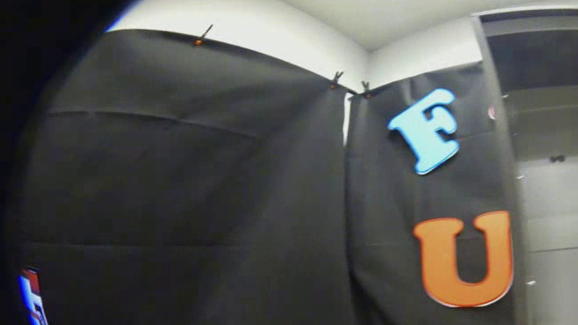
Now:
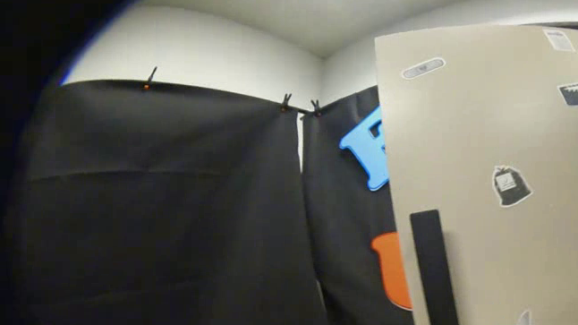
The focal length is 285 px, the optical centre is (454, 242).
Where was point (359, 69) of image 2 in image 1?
[412, 57]
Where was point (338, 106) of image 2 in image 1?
[390, 88]
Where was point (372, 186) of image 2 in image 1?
[421, 170]
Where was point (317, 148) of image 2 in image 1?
[363, 127]
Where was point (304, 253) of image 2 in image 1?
[337, 234]
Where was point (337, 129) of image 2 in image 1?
[387, 110]
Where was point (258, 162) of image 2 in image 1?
[300, 132]
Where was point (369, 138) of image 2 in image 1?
[421, 120]
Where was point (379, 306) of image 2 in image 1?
[414, 299]
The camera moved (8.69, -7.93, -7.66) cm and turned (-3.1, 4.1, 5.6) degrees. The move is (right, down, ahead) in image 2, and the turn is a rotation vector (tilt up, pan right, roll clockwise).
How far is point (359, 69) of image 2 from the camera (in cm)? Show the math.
Match in image 1: (412, 57)
Lens distortion: too large to triangulate
Depth ≈ 139.6 cm
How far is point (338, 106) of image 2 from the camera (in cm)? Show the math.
Match in image 1: (390, 88)
Lens distortion: too large to triangulate
Depth ≈ 99.8 cm
